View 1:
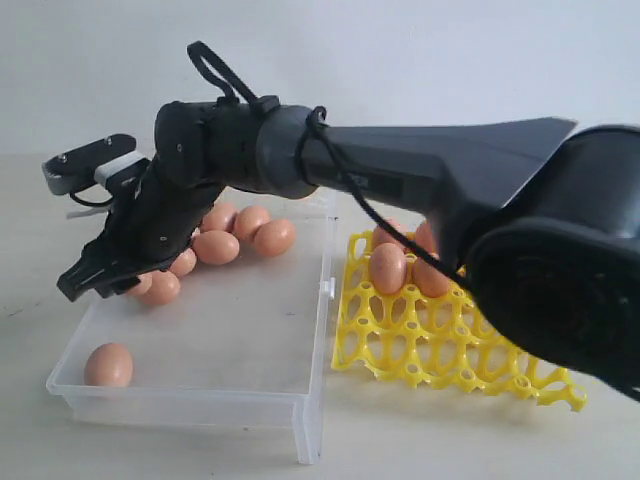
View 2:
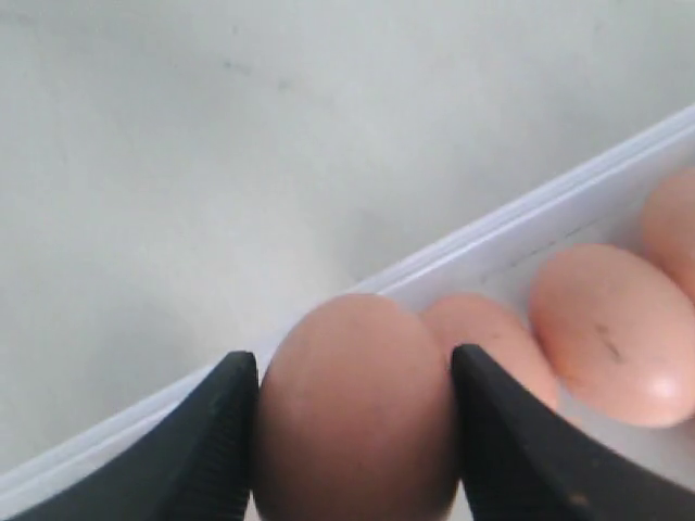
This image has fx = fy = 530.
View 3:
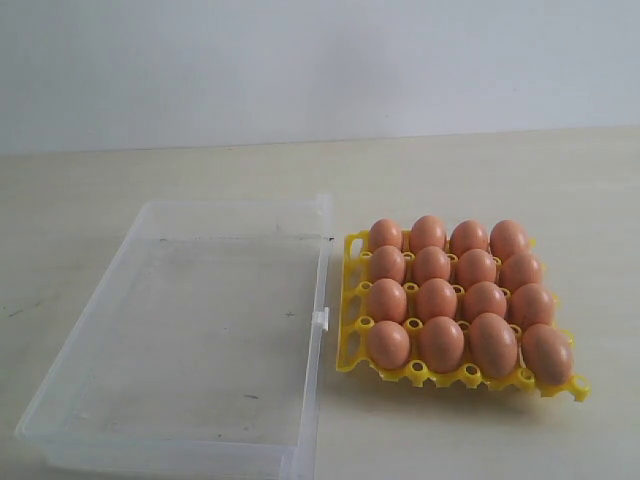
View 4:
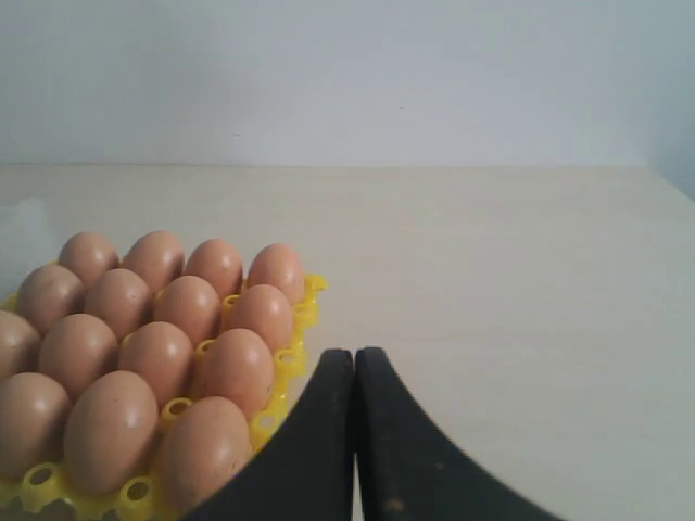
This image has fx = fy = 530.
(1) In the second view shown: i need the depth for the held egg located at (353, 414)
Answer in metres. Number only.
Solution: 0.094
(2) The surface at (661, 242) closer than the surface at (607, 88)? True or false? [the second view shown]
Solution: True.
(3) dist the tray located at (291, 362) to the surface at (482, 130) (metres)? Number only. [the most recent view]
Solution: 0.454
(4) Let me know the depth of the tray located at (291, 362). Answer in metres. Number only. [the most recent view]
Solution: 0.331
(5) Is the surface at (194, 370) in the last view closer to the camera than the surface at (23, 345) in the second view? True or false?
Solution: False.
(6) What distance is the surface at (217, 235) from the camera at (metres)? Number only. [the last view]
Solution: 0.544
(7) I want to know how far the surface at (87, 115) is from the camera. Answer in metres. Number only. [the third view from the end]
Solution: 0.240
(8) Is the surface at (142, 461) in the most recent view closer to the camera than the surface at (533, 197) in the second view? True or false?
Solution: False.
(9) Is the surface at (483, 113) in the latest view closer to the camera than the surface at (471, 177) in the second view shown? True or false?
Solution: False.
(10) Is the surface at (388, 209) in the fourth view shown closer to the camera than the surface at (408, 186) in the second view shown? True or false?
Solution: False.
